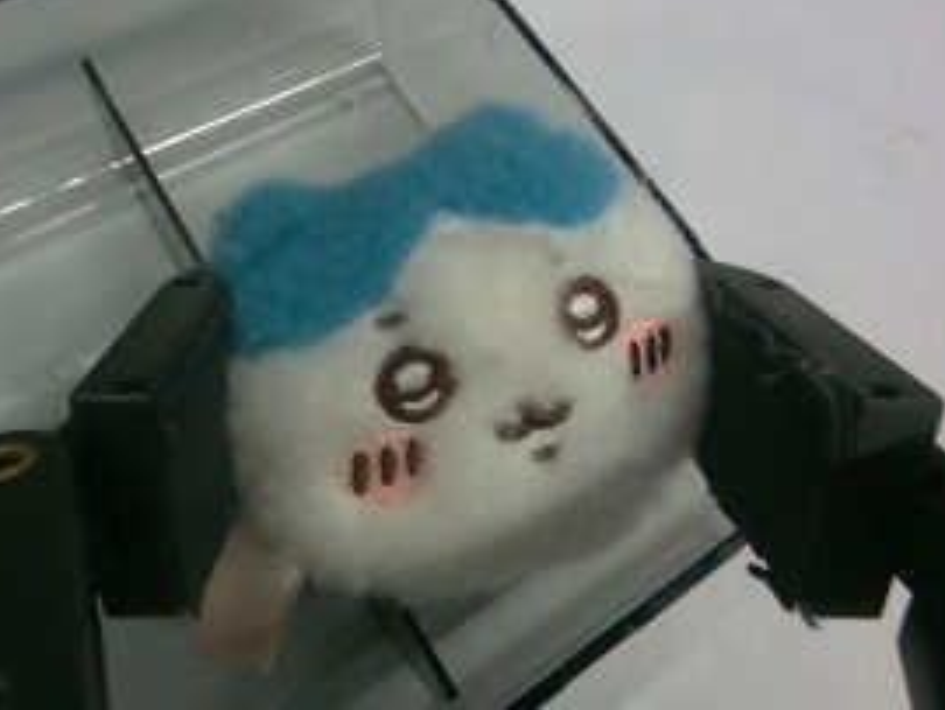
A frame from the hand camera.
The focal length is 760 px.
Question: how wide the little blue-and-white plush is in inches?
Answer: Close to 2.1 inches.

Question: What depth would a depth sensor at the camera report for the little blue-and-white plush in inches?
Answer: That's 2.9 inches.

